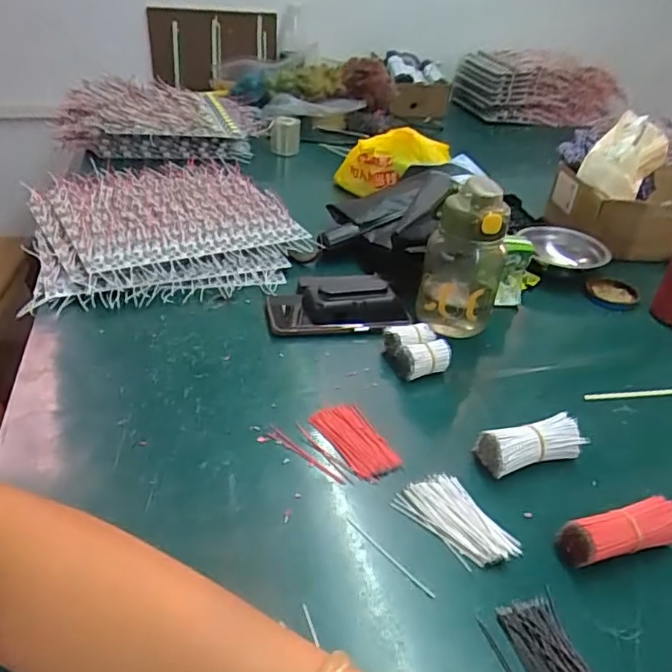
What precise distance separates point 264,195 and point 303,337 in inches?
11.93

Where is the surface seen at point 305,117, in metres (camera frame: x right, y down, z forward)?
(-0.063, -0.455, 1.175)

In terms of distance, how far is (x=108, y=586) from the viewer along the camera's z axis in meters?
0.27

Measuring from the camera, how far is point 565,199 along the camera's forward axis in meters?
0.87

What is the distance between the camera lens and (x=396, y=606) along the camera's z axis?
0.37 m

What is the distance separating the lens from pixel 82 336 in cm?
58.0

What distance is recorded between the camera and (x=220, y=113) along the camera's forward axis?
3.571 feet

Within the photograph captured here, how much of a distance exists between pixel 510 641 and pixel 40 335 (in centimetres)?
49.4

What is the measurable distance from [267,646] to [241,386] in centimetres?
29.3

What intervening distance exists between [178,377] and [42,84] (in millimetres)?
887

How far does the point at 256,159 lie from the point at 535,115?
706mm

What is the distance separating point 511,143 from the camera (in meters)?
1.22

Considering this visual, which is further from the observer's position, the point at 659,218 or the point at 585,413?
the point at 659,218

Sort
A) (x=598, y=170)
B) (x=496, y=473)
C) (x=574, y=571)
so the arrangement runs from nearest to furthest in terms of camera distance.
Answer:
1. (x=574, y=571)
2. (x=496, y=473)
3. (x=598, y=170)

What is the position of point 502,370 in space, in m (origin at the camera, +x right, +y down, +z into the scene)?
(0.190, 0.040, 0.645)

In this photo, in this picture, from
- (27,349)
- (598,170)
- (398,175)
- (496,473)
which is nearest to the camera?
(496,473)

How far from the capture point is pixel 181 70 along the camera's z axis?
1366mm

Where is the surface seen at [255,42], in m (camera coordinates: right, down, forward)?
(-0.185, -0.673, 1.292)

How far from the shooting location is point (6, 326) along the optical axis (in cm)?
112.2

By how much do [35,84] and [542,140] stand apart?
3.428 ft

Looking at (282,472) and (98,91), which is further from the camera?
(98,91)

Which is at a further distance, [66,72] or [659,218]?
[66,72]

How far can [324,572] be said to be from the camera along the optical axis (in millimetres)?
387
